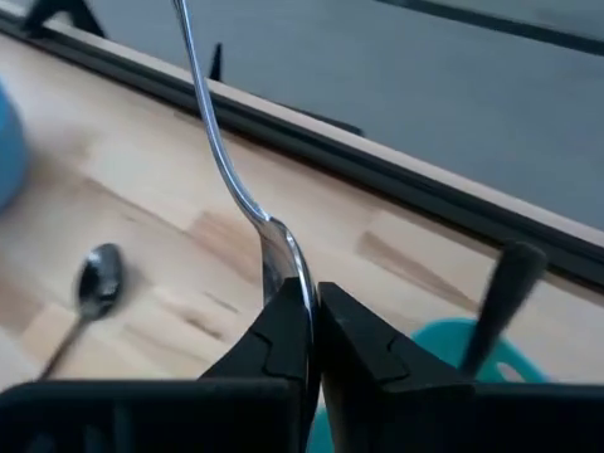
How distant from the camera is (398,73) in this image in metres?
1.592

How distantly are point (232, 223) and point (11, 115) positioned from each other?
18.4 centimetres

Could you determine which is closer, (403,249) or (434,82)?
(403,249)

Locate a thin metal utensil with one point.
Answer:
(230, 189)

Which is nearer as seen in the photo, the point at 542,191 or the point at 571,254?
the point at 571,254

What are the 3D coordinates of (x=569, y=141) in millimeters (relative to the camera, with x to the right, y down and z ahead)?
(872, -278, 1394)

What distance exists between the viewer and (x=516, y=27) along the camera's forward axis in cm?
166.4

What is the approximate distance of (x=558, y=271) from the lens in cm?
27.6

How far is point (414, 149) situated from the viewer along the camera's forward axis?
4.661 ft

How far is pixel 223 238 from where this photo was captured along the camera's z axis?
303 millimetres

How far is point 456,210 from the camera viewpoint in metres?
0.291

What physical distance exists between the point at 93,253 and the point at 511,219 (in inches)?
11.39

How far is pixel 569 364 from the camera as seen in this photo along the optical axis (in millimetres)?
250

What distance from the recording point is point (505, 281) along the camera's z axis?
0.197 meters

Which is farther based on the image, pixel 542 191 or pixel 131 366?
pixel 542 191

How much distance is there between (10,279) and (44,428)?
0.333 m

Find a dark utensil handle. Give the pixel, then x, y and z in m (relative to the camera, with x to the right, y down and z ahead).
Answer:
[503, 293], at (0.094, 0.031, 0.197)

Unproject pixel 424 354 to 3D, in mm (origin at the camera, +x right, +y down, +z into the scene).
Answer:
(20, 21, 67)

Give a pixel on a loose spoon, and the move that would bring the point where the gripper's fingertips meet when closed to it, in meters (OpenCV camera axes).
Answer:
[95, 279], offset (-0.148, 0.018, 0.167)

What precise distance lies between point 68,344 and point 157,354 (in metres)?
0.066
